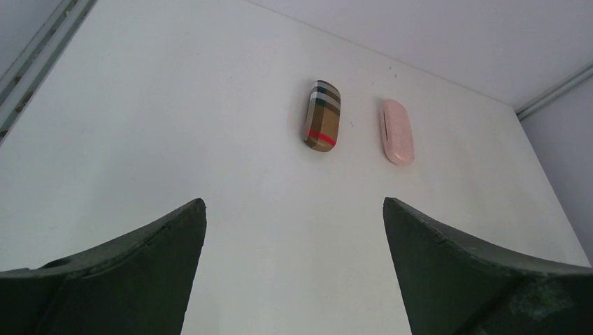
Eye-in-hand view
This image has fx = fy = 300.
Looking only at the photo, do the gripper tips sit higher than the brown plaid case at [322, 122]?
no

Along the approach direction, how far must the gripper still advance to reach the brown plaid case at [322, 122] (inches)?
12.0 inches

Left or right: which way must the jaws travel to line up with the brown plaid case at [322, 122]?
right

